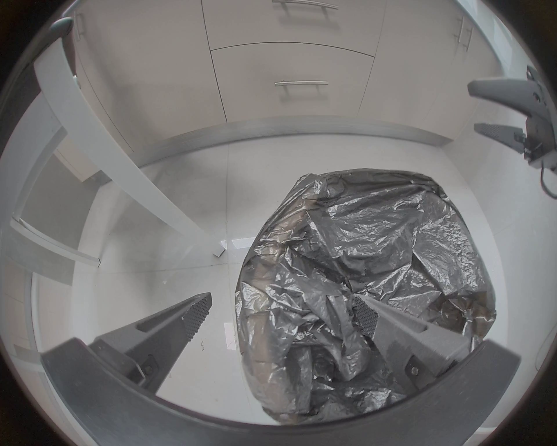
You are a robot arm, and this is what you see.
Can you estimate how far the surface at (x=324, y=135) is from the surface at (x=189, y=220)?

60.1 centimetres

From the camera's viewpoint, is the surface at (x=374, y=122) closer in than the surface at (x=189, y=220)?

no

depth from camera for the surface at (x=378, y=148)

53.1 centimetres

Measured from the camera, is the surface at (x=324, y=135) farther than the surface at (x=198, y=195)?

yes

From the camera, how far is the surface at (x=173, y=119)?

35.1 centimetres

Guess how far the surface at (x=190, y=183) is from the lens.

44.9 centimetres

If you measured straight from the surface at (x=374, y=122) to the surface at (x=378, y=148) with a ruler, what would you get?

11.8 centimetres

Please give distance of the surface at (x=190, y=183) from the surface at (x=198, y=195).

6.9 centimetres

